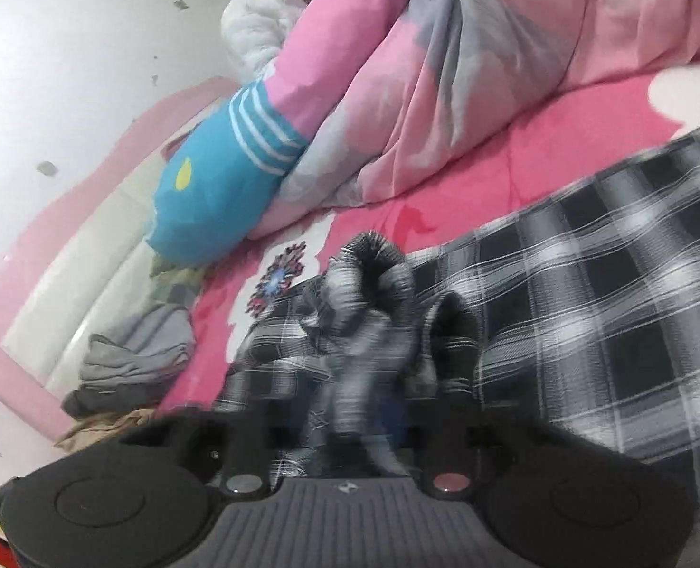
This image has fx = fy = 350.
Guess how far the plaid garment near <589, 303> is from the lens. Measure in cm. 14.1
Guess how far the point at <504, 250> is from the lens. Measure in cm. 20.2
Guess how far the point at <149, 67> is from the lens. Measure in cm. 116.5
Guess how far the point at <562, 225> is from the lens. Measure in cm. 18.0
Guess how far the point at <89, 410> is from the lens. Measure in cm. 44.8
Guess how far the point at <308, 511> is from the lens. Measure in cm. 5.0
